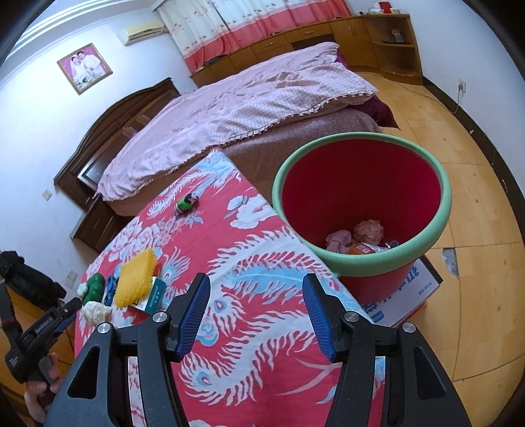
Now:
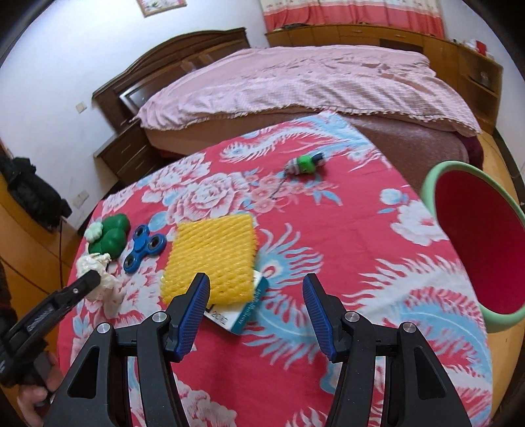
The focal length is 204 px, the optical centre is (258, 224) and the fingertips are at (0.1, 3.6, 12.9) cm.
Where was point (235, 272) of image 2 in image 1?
[139, 279]
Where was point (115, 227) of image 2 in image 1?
[95, 282]
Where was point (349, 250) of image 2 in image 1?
[203, 249]
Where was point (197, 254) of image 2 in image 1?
[127, 278]
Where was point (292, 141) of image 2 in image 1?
[185, 188]
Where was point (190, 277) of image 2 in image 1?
[123, 292]
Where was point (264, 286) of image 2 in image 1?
[163, 285]
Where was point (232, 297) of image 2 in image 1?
[140, 292]
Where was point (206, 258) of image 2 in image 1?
[130, 278]
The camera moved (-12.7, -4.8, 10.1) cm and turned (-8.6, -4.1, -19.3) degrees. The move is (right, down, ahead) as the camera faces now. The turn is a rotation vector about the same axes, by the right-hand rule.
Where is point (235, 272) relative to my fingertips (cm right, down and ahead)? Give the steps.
Same point in image 1: (139, 279)
Lens distortion: too large to triangulate
Depth ≈ 13.3 cm
Right of the camera = (x - centre x) * depth / focal length = (235 - 258) * 13.3 / 204 = -1.5 cm
Down from the camera = (y - centre y) * depth / focal length = (272 - 224) * 13.3 / 204 = 3.1 cm
From the fingertips = (right, down, depth) - fingertips = (-1.5, 3.1, 13.3) - (0.1, 3.6, 12.9) = (-1.6, -0.5, 0.4) cm
Would the fingertips close on that exact spot? yes
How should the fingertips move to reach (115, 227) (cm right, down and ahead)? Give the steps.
Same point in image 1: (95, 282)
Lens distortion: significant, but it mostly cancels in the depth
With the camera's turn undone = (95, 282) rotated by (8.6, 4.1, 19.3) degrees = (115, 198)
Shift in y = 198 - 227 = -29 px
Pixels from centre = 198 - 224 = -26 px
Depth = (focal length * move down - pixels from centre * move ahead) / shift = (204 * (-4.8) - (-26) * 10.1) / (-29) = (-979.2 - (-262.6)) / (-29) = -716.6 / (-29) = 24.7 cm
Right of the camera ≈ -21.2 cm
Down from the camera ≈ 0.4 cm
From the fingertips = (right, down, depth) - fingertips = (-21.2, 0.4, 24.7) - (0.1, 3.6, 12.9) = (-21.3, -3.2, 11.8) cm
Would the fingertips close on that exact spot? no
